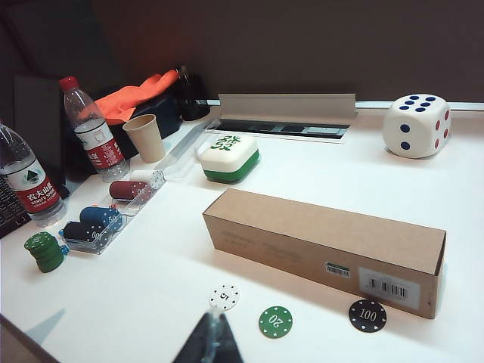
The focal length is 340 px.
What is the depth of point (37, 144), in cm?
79.5
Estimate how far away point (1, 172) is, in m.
0.614
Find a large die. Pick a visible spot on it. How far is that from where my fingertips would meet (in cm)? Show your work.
Where the fingertips would meet: at (214, 314), depth: about 9.6 cm
Large die: at (417, 120), depth: about 53.7 cm
Forward = object depth - fingertip depth = 53.7 - 9.6 = 44.1 cm
Right of the fingertips: about 27.5 cm
Down from the fingertips: about -13.0 cm
Distance = sqrt(forward^2 + right^2 + down^2) = sqrt(44.1^2 + 27.5^2 + (-13.0)^2) = 53.6 cm
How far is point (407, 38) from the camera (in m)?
0.630
